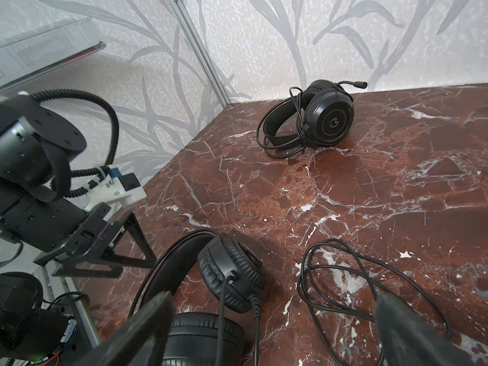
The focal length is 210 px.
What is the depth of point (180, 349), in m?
0.192
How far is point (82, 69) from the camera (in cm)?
56.5
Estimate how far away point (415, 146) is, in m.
0.368
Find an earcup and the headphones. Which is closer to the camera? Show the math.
Earcup: at (190, 348), depth: about 19.3 cm
Headphones: at (324, 123), depth: about 40.9 cm
Depths: 19.3 < 40.9
Closer to the camera: earcup
